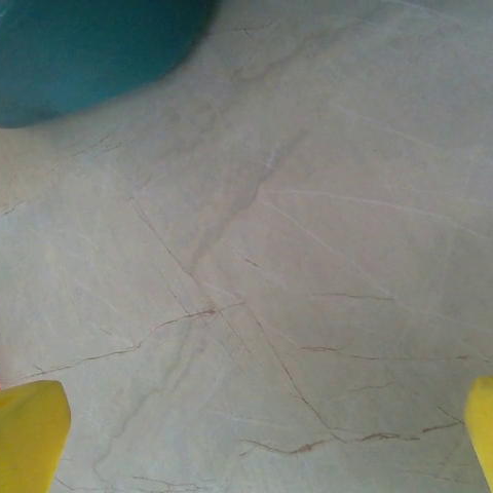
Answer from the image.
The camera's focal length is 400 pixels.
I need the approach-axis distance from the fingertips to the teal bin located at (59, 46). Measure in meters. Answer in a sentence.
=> The fingertips would come level with the teal bin located at (59, 46) after a forward move of 0.060 m.
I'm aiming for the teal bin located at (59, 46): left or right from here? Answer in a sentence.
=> To line up with the teal bin located at (59, 46), the gripper must shift left.
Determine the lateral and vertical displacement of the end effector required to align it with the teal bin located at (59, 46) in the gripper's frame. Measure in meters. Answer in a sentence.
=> To line the gripper up with the teal bin located at (59, 46) in its own frame, it should move 0.059 m left and 0.074 m up.
